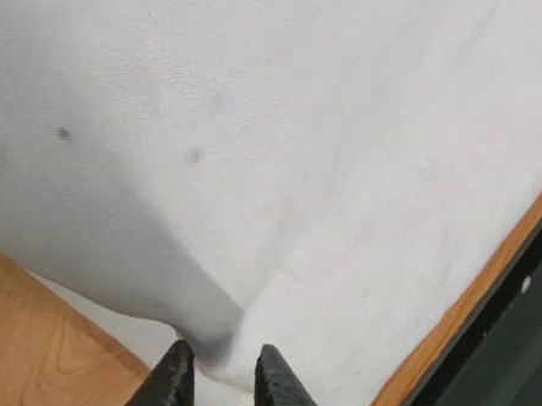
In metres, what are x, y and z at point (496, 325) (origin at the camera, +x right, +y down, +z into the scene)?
(0.103, 0.057, 0.361)

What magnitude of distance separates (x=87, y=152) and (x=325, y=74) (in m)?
0.076

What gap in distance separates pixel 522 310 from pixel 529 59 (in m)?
0.137

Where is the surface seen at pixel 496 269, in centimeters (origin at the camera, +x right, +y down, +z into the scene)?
(9.7, 2.9, 34.3)

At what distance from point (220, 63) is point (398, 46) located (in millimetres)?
70

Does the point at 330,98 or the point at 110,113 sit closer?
the point at 110,113

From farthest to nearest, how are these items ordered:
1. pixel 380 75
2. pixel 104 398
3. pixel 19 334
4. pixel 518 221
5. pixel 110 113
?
pixel 518 221
pixel 380 75
pixel 104 398
pixel 19 334
pixel 110 113

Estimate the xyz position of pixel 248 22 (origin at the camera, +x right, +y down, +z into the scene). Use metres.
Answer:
(-0.006, -0.041, 0.183)

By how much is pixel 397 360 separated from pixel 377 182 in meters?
0.090

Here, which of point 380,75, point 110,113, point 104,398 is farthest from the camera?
point 380,75

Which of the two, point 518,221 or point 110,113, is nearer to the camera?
point 110,113

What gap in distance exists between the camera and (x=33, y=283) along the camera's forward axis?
0.177 meters

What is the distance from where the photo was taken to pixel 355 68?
0.218 m

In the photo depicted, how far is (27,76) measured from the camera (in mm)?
145

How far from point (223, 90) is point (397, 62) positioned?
0.229ft

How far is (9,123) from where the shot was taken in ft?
0.473

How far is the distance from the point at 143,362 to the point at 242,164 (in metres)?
0.063

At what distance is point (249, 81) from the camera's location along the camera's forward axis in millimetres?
188

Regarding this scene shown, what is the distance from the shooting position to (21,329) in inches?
7.05

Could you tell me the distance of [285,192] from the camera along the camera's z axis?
8.23 inches

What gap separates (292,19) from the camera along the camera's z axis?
194 mm

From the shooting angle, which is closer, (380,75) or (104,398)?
(104,398)

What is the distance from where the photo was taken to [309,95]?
0.679ft
